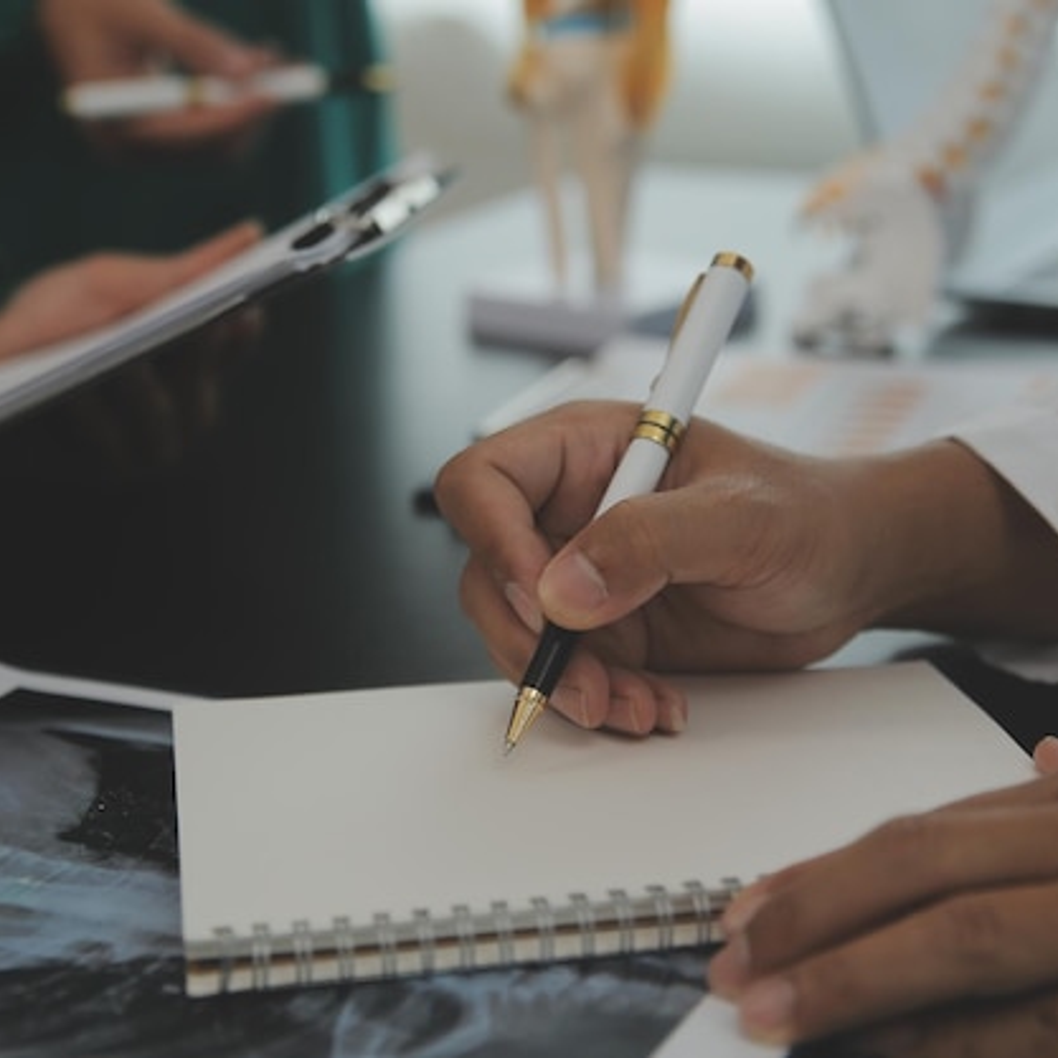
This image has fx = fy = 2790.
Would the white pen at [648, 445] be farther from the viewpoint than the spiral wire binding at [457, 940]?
yes
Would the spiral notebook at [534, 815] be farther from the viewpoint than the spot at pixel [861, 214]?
no
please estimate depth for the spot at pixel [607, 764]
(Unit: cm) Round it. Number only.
70
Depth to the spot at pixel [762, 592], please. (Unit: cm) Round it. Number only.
74
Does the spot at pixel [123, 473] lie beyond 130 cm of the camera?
no
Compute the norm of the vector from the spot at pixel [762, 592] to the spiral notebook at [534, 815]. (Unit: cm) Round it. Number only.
10
